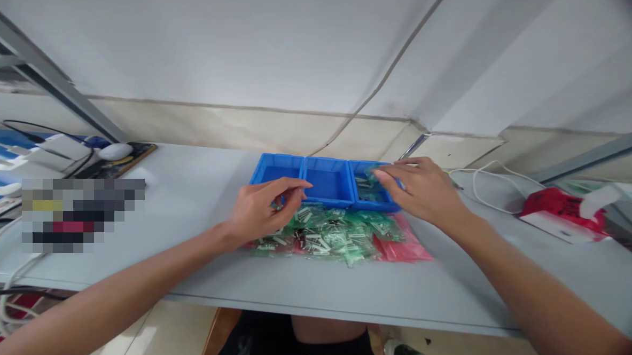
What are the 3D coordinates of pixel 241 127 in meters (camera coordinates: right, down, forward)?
(-0.212, -0.189, 0.452)

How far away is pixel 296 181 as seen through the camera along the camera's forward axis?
21.0 centimetres

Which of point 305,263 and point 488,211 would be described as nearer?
point 305,263

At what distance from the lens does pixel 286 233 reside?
26.6 cm

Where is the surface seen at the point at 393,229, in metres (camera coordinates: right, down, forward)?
(0.130, 0.117, 0.309)

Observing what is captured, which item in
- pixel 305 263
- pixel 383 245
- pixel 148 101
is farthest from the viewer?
pixel 148 101

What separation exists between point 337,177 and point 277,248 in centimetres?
24.7

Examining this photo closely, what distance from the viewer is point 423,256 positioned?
11.38 inches

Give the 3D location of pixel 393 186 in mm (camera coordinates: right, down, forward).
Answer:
(115, 17, 272)

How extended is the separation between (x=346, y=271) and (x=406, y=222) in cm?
16.9

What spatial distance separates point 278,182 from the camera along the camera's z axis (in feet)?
0.638

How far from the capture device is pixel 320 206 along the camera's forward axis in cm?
31.7

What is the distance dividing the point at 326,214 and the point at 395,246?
0.123 meters

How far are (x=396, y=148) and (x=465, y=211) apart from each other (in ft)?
1.069

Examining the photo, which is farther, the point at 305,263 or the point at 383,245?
the point at 383,245

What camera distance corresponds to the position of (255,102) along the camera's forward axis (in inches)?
16.16

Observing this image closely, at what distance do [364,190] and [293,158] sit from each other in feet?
0.607

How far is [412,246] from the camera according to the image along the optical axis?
295 millimetres

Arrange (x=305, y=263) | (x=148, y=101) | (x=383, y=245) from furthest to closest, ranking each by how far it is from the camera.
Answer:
(x=148, y=101) > (x=383, y=245) > (x=305, y=263)

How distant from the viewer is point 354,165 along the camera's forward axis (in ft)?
1.377

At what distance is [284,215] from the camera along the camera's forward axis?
20.0 cm

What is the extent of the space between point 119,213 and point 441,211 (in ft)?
1.924
